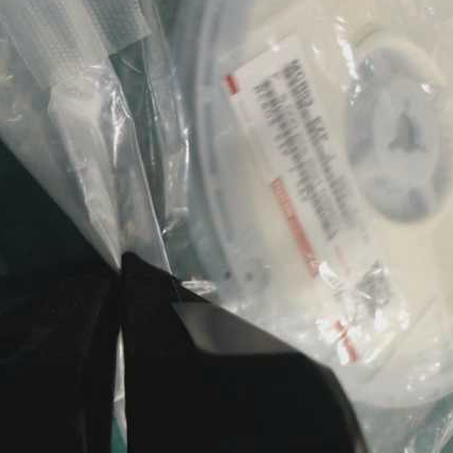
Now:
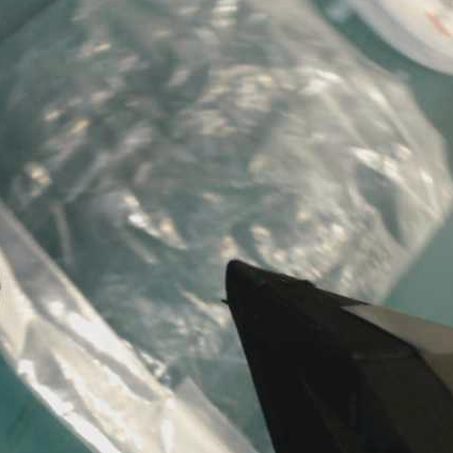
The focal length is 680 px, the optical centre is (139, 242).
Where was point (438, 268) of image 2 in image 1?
out of view
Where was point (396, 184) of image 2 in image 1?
out of view
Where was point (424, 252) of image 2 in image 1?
out of view
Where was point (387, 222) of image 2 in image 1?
out of view
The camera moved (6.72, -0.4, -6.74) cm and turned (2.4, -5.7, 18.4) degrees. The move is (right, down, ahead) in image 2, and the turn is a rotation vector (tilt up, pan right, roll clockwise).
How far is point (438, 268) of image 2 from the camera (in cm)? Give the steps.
Match in image 1: out of view, so can't triangulate
Depth ~ 32.4 cm
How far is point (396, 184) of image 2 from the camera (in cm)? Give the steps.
Match in image 1: out of view, so can't triangulate
Depth ~ 32.1 cm
